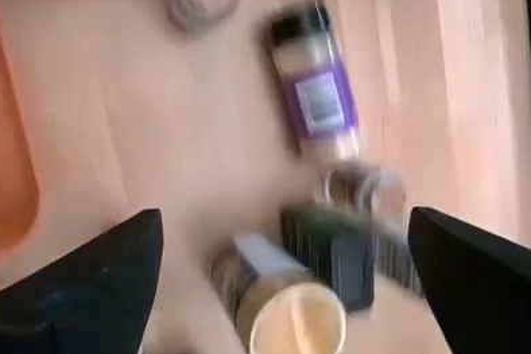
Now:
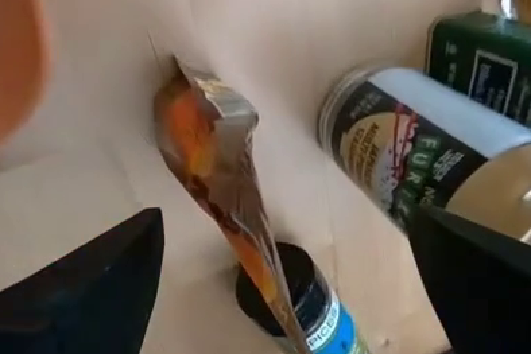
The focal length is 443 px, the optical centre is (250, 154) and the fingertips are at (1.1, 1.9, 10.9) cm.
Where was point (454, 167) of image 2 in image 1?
[246, 284]
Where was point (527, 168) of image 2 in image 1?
[275, 282]
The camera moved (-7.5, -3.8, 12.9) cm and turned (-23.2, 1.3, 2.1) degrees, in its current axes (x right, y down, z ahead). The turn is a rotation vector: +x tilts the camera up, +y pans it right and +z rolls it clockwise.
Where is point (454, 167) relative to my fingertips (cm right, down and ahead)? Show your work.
Same point in image 1: (246, 284)
Lens distortion: small
Without the rotation = (246, 284) rotated by (23.2, -1.3, -2.1) degrees = (237, 101)
Shift in x = 237 − 454 = -217 px
Pixels from centre = 237 − 250 = -13 px
Depth = (focal length × move right − pixels from centre × move ahead) ÷ shift = (443 × (-7.5) − (-13) × 12.9) ÷ (-217) = (-3322.5 − (-167.7)) ÷ (-217) = -3154.8 ÷ (-217) = 14.5 cm
Right of the camera = (x − centre x) × depth ÷ focal length = (454 − 250) × 14.5 ÷ 443 = 6.7 cm
Down from the camera = (y − centre y) × depth ÷ focal length = (167 − 154) × 14.5 ÷ 443 = 0.4 cm
Offset = (right, down, depth) − fingertips = (6.7, 0.4, 14.5) − (1.1, 1.9, 10.9) = (5.6, -1.5, 3.6) cm
Between the fingers? no
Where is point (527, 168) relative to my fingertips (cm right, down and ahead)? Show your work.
Same point in image 1: (275, 282)
Lens distortion: small
Without the rotation = (275, 282) rotated by (23.2, -1.3, -2.1) degrees = (265, 98)
Shift in x = 265 − 527 = -262 px
Pixels from centre = 265 − 250 = 15 px
Depth = (focal length × move right − pixels from centre × move ahead) ÷ shift = (443 × (-7.5) − 15 × 12.9) ÷ (-262) = (-3322.5 − 193.5) ÷ (-262) = -3516 ÷ (-262) = 13.4 cm
Right of the camera = (x − centre x) × depth ÷ focal length = (527 − 250) × 13.4 ÷ 443 = 8.4 cm
Down from the camera = (y − centre y) × depth ÷ focal length = (168 − 154) × 13.4 ÷ 443 = 0.4 cm
Offset = (right, down, depth) − fingertips = (8.4, 0.4, 13.4) − (1.1, 1.9, 10.9) = (7.3, -1.5, 2.5) cm
Between the fingers? no
